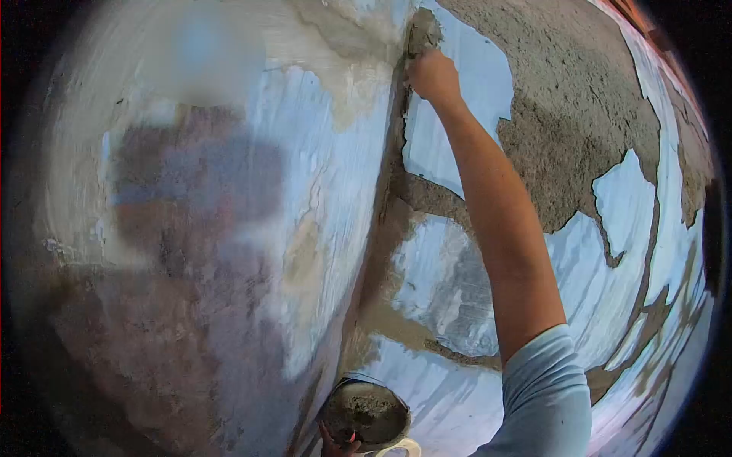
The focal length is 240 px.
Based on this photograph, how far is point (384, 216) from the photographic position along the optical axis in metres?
0.515

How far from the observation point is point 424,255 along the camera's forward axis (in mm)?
512

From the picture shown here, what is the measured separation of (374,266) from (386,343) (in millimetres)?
232

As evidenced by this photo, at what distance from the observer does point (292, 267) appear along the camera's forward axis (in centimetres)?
21.0

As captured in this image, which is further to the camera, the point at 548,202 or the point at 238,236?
the point at 548,202

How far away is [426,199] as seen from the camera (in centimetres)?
48.4

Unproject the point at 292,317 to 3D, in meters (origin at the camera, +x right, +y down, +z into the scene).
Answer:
(-0.079, 0.090, 0.243)

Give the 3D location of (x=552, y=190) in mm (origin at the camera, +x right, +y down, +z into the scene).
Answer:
(420, -105, 389)

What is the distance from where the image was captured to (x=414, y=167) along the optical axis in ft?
1.543

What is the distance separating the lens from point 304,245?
0.726 feet

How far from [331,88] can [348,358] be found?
2.250 ft

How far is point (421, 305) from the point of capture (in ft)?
1.781

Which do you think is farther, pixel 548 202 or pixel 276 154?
pixel 548 202

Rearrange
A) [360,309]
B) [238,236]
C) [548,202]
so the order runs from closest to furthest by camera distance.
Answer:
[238,236]
[548,202]
[360,309]

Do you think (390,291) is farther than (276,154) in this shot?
Yes

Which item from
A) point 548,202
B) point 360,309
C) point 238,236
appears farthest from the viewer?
point 360,309

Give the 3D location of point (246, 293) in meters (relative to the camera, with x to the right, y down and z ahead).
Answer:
(-0.083, 0.040, 0.148)

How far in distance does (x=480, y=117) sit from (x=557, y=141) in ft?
0.658

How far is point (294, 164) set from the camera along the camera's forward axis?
6.52 inches

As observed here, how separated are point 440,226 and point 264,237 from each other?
40.5 cm

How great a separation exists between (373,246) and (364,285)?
10.0cm

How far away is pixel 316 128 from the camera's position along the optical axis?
0.577ft

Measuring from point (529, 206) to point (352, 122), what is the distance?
22.6 cm
